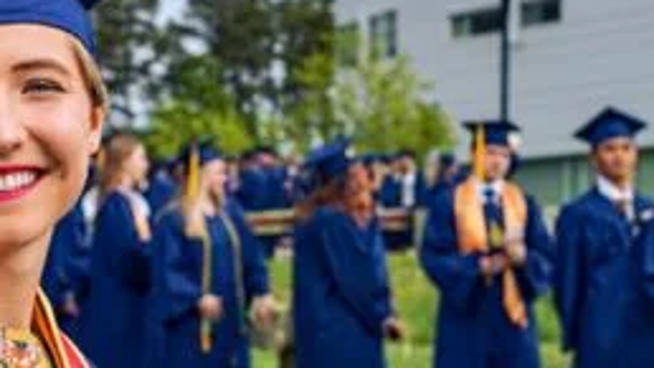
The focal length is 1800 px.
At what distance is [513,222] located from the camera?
9.19 metres

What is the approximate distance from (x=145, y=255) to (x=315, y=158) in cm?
223

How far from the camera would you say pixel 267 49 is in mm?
72420

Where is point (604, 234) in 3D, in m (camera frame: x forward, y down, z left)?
(8.57, 0.24, -1.31)

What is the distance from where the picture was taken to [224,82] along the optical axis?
2819 inches

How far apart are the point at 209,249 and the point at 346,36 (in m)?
35.0

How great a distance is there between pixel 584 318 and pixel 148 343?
3.28m

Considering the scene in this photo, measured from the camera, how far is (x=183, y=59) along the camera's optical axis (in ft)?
232

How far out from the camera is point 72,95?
2186 mm

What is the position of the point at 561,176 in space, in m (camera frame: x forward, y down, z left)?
(40.86, -0.17, -5.28)

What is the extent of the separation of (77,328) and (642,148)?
28609 millimetres

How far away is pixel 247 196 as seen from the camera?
26.7m

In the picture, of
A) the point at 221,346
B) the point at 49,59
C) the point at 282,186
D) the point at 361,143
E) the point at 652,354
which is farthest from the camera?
the point at 361,143

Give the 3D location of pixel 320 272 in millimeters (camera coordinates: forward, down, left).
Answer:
(9079, 448, 32)

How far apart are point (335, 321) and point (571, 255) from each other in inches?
49.3

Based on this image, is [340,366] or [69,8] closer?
[69,8]

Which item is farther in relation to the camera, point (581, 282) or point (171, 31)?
point (171, 31)

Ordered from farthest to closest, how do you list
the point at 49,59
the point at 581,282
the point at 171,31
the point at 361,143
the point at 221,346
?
1. the point at 171,31
2. the point at 361,143
3. the point at 221,346
4. the point at 581,282
5. the point at 49,59

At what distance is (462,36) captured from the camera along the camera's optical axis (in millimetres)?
44111

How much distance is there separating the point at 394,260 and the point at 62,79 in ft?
61.0

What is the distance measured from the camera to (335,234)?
9.01m

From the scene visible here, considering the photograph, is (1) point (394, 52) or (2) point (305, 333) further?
(1) point (394, 52)

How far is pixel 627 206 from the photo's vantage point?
8618mm
